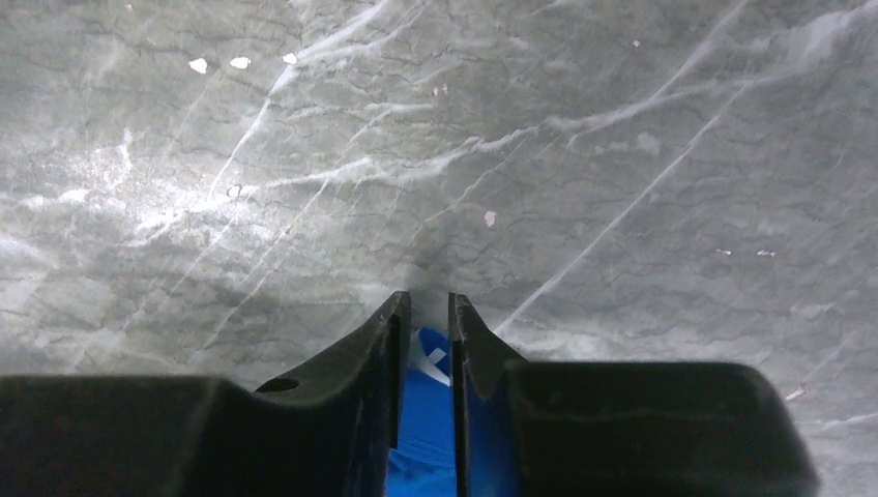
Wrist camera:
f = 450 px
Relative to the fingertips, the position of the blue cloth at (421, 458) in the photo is lower.
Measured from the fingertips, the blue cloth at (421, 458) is 6.1cm away.
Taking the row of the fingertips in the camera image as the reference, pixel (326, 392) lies below it.
